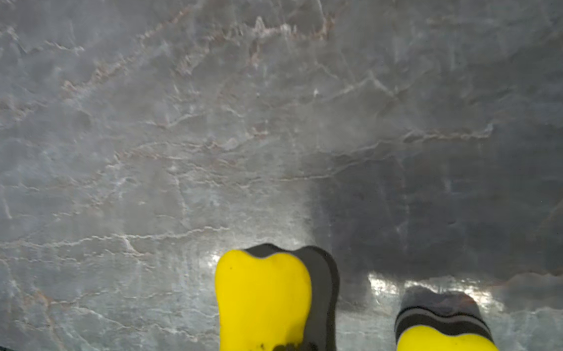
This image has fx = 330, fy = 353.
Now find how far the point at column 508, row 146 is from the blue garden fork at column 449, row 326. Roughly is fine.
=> No blue garden fork in view, so I can't say.
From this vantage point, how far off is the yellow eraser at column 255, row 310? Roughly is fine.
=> The depth is 10 cm.
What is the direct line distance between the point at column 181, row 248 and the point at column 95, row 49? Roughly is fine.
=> The distance is about 12 cm.
